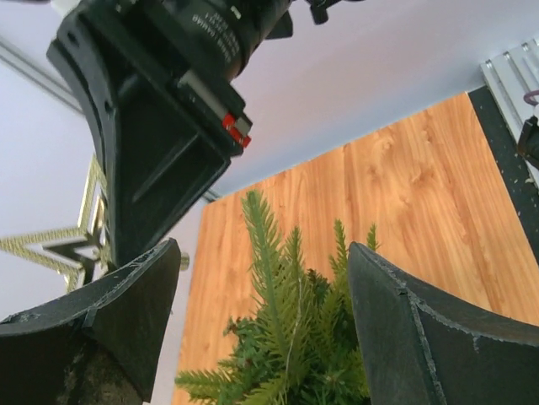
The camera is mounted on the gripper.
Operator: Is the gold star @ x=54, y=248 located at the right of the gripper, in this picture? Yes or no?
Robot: No
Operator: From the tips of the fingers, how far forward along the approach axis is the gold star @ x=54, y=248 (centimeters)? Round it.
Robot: Roughly 1 cm.
